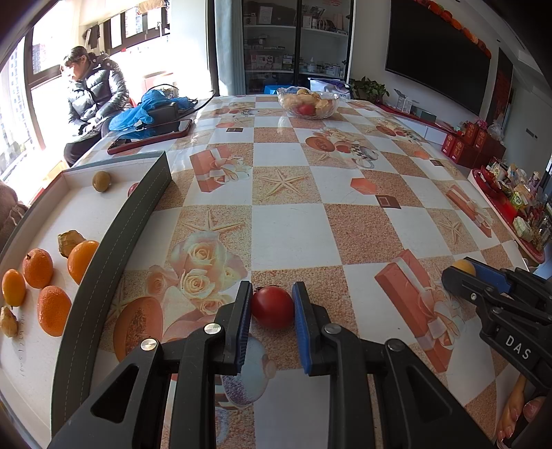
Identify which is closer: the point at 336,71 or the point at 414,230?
the point at 414,230

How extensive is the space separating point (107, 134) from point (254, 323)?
0.537m

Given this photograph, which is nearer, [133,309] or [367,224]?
[133,309]

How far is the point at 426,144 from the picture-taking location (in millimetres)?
317

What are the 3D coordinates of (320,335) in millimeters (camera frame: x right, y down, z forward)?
(19, 39, 75)

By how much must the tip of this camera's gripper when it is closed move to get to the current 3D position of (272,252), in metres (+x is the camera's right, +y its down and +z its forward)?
(0.001, -0.023, 0.019)

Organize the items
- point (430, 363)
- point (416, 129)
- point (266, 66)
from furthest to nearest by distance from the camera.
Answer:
1. point (416, 129)
2. point (266, 66)
3. point (430, 363)

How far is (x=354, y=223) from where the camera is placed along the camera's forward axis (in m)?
0.172

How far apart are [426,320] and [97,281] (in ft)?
0.742

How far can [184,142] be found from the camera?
27.8cm

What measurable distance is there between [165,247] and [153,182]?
6.8cm

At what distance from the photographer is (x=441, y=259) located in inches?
5.75

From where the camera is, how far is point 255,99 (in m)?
0.459

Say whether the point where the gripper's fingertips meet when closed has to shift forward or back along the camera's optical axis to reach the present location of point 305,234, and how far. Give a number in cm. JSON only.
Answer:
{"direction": "forward", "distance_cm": 3.1}

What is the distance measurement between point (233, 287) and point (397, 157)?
0.303m

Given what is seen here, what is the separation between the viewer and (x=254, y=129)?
0.305 m

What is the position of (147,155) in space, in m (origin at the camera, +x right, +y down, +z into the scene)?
(-0.133, -0.087, 0.189)

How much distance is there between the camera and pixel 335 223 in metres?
0.170

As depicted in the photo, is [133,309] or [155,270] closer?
[133,309]

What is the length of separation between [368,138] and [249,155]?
0.218 m

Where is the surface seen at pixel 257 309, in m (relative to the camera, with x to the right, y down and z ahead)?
(-0.007, 0.038, 0.106)

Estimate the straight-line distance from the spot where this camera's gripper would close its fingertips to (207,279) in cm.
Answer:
4.2

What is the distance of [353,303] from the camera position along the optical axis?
0.124m

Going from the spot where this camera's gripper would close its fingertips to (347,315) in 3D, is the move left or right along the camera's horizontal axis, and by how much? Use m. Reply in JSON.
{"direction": "right", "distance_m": 0.048}

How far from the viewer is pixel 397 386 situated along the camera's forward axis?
1.73 inches

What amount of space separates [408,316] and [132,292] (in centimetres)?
19.2

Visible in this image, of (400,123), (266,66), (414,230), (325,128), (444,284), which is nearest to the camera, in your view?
(444,284)
